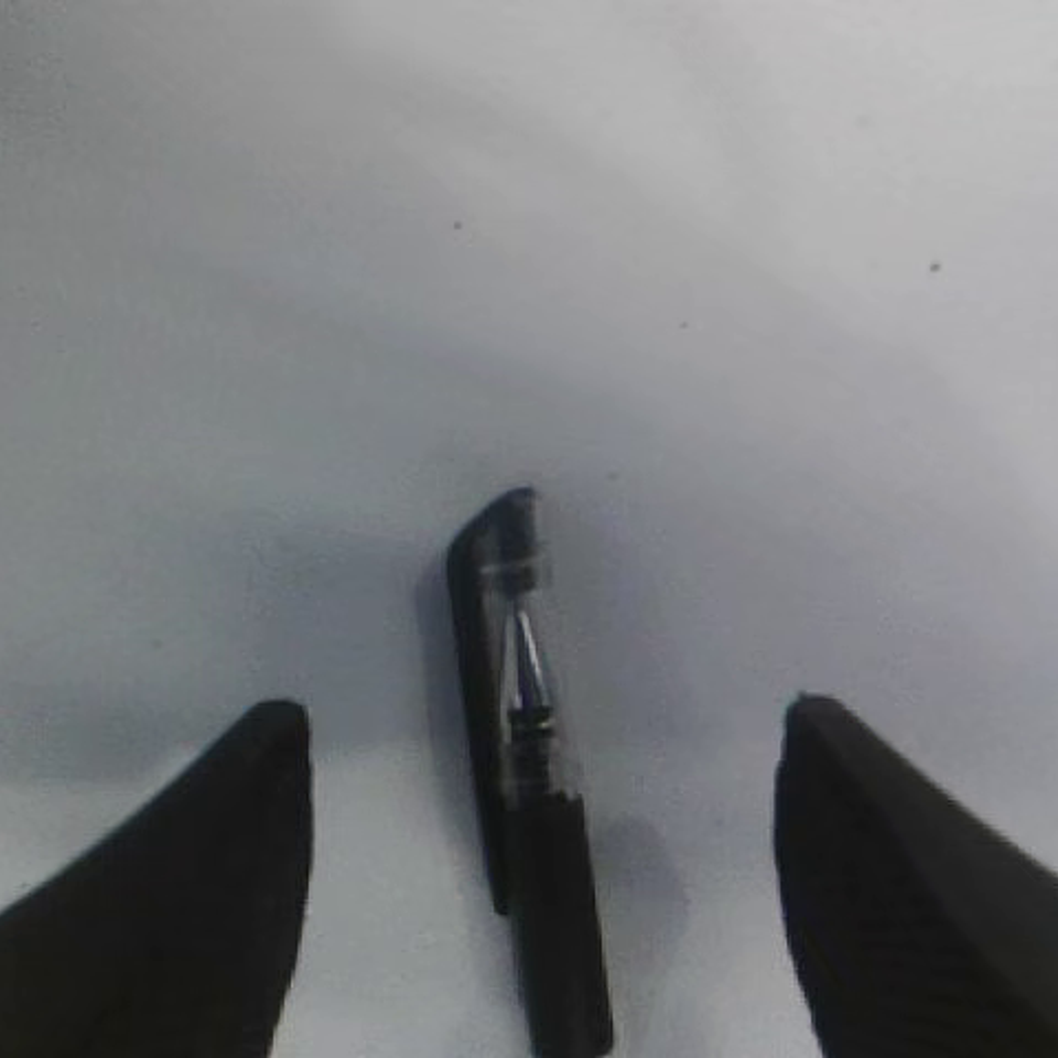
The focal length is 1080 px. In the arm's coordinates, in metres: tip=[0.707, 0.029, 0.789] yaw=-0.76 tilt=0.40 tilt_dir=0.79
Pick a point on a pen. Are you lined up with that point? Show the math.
Pen: at (497, 571)
Spot straight below the gripper: (544, 759)
Gap right in the picture ≈ -0.006 m
Gap up in the picture ≈ 0.022 m
Picture right, in the arm's axes = (cos(yaw), sin(yaw)) = (cos(-0.76), sin(-0.76)) = (0.725, -0.689)
Picture up, in the arm's axes = (-sin(yaw), cos(yaw)) = (0.689, 0.725)
Move = gap right × picture right + gap up × picture up = -0.006 × (0.725, -0.689) + 0.022 × (0.689, 0.725) = (0.011, 0.020) m
Goal = tip + move = (0.707, 0.029) + (0.011, 0.020) = (0.718, 0.049) m
Distance to move = √(0.011² + 0.020²) = 0.023 m
Lined up (within 0.02 m)? 0.023 ≥ 0.02, so no
